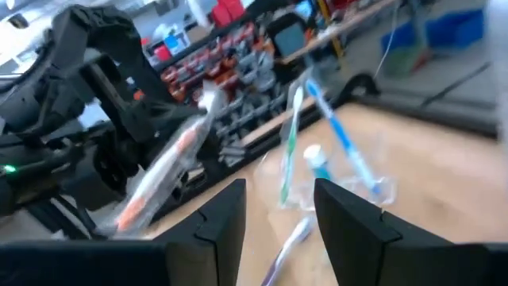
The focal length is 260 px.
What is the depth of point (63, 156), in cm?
25.5
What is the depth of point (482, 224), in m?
0.250
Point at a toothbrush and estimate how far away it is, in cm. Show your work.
Location: (288, 160)
Edges: (282, 204), (298, 88)
Apparent size = √((298 - 282)² + (204 - 88)²) = 117 px
Actual size ≈ 19.5 cm
Distance = focal length × actual size / apparent size = 260 × 19.5 / 117 = 43.3 cm
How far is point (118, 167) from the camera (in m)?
0.268
